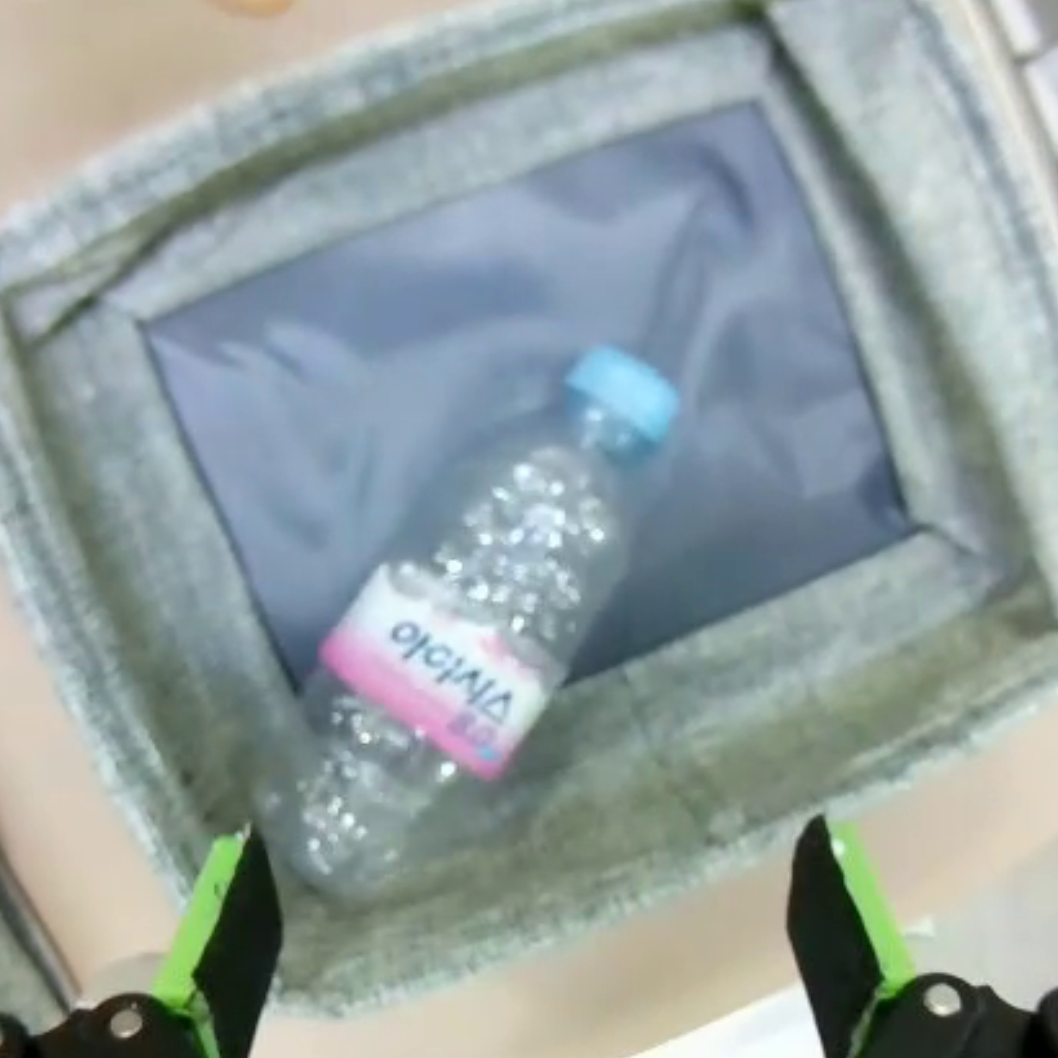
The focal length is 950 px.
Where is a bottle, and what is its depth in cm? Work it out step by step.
Pixel: (452, 648)
Opposite edges: (343, 896), (589, 353)
Size in pixels = sqrt((589 - 343)**2 + (896 - 353)**2) = 596 px
Real size ~ 16.7 cm
Depth = focal length * real size / size in pixels = 950 * 16.7 / 596 = 26.6 cm
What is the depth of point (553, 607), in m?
0.252
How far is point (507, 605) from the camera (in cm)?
24.7
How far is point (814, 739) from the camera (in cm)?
26.5
